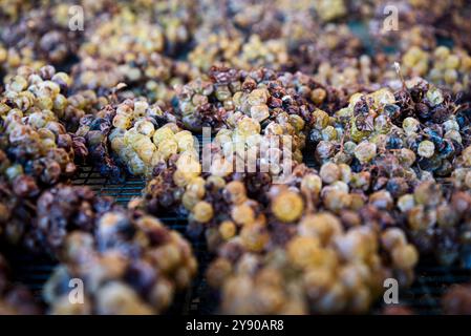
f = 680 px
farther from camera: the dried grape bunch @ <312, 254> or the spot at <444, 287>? spot at <444, 287>
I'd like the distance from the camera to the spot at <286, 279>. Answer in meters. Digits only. 0.292
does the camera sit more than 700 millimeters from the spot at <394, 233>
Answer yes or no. no
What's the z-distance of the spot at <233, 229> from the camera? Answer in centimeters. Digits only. 33.4
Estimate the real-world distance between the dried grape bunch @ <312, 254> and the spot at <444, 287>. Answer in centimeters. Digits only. 9.6
